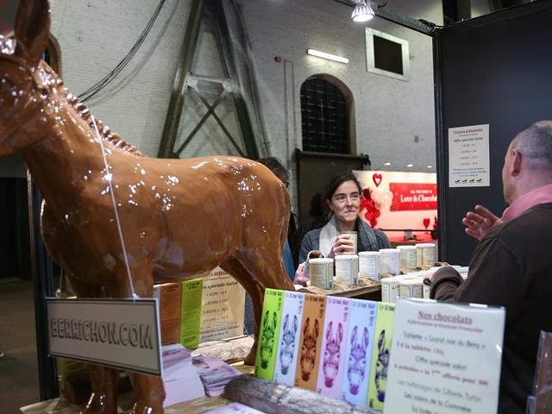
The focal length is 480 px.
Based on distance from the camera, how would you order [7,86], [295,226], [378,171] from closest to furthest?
[7,86] < [295,226] < [378,171]

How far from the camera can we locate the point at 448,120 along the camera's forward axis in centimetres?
345

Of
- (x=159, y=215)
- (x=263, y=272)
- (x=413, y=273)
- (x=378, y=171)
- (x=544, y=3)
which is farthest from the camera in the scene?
(x=378, y=171)

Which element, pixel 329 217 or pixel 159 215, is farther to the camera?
pixel 329 217

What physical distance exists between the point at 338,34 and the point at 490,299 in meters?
9.19

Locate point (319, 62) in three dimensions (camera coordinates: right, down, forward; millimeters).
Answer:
(850, -2830, 9420)

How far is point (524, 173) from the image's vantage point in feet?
5.24

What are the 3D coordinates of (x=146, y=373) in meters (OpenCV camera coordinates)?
(-0.25, 0.32, 0.91)

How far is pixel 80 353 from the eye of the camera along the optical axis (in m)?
1.01

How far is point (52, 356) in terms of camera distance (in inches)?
45.8

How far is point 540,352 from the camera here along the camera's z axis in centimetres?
86

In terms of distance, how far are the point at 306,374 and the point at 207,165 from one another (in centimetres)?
57

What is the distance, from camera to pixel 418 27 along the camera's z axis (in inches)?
133

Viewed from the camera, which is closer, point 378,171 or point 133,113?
point 133,113

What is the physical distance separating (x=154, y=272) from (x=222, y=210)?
0.76 ft

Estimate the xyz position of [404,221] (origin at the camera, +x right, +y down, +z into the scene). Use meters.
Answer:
(2.34, 0.26, 8.71)

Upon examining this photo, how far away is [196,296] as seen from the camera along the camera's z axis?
1.40 metres

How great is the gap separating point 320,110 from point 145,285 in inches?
352

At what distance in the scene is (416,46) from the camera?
35.7ft

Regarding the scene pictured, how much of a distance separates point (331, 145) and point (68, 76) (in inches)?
206

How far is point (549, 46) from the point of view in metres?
2.93

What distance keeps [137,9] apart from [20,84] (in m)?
6.96

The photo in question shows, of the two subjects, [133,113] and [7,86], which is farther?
[133,113]
